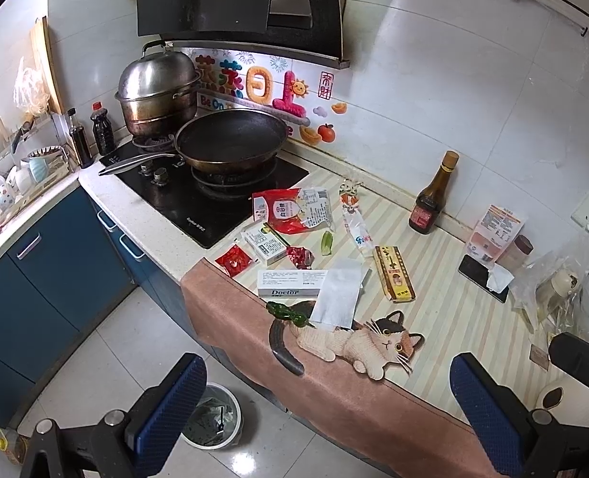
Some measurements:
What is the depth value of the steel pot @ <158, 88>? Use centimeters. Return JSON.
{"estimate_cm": 76}
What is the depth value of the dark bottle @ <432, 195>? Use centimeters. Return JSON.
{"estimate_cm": 67}
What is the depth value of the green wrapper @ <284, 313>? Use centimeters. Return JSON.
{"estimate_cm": 54}
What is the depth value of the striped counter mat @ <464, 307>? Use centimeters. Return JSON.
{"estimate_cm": 59}
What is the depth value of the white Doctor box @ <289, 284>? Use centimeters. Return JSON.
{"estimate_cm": 58}
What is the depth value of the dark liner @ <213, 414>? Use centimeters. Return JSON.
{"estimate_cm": 98}
